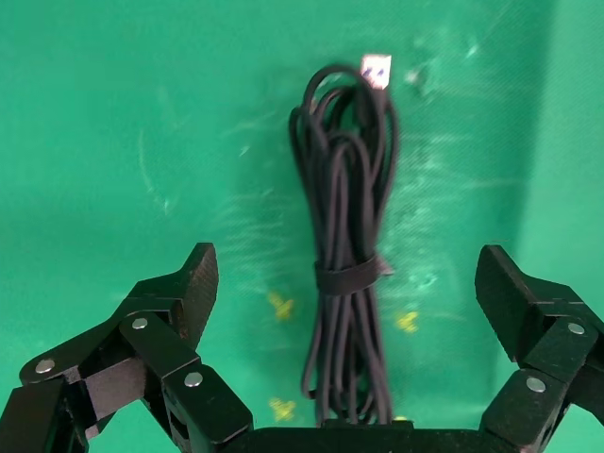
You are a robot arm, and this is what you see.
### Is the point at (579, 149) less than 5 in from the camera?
no

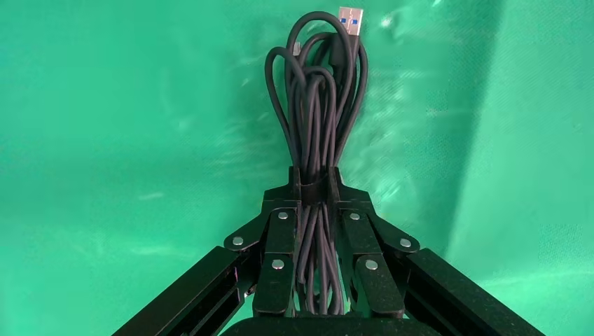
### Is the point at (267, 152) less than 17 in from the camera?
yes

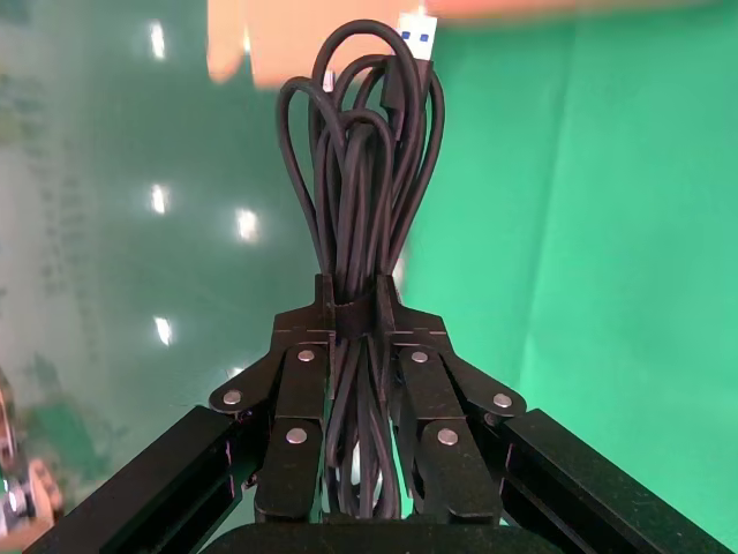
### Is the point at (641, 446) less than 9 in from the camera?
no

